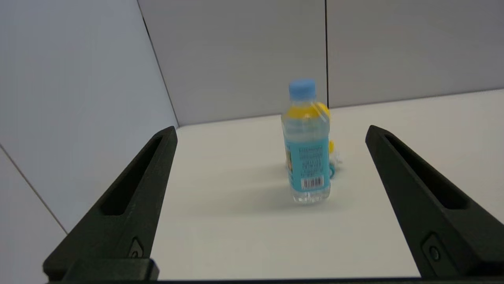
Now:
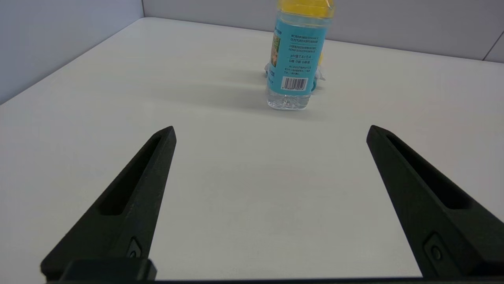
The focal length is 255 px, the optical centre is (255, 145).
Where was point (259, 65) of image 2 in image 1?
[281, 157]
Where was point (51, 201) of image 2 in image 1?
out of view
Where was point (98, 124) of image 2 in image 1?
[158, 253]
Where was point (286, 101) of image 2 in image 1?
[309, 196]
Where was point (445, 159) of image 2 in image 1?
hidden
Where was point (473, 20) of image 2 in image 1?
[476, 59]
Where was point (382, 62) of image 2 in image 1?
[396, 120]
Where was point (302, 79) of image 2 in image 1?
[318, 177]
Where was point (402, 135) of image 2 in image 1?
hidden
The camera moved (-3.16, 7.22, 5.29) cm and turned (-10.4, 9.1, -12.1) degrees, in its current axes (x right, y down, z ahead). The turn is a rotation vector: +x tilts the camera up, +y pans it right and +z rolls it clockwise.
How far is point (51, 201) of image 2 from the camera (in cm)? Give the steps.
Match in image 1: out of view, so can't triangulate
Estimated depth ≈ 20.4 cm
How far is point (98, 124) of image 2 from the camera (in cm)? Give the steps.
Match in image 1: (158, 253)
Lens distortion: small
With the camera's turn undone = (158, 253) rotated by (10.4, -9.1, 12.1) degrees = (98, 181)
Shift in y = 181 - 124 = 57 px
Pixels from centre = 181 - 145 = 36 px
Depth = (focal length · move down - pixels from centre · move ahead) / shift = (255 · 7.22 - 36 · 5.29) / 57 = (1841.1 - 190.44) / 57 = 1650.66 / 57 = 29.0 cm
